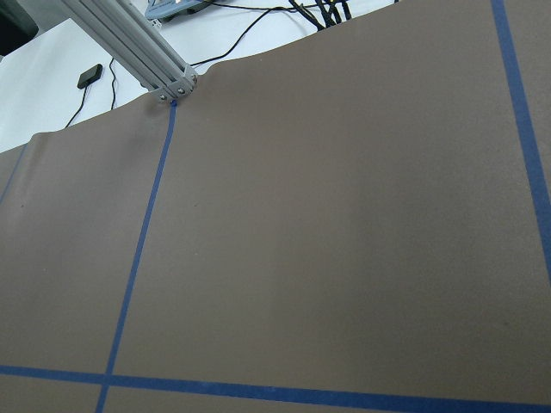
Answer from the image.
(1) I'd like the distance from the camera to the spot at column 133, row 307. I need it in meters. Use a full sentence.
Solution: The depth at the spot at column 133, row 307 is 0.427 m.
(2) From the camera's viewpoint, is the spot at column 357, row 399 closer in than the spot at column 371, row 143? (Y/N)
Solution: Y.
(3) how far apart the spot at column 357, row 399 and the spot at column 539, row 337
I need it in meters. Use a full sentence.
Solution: Taking depth into account, the spot at column 357, row 399 and the spot at column 539, row 337 are 0.124 m apart.
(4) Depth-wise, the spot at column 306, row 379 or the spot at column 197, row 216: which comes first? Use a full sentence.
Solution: Of the spot at column 306, row 379 and the spot at column 197, row 216, the lower depth value goes to the spot at column 306, row 379.
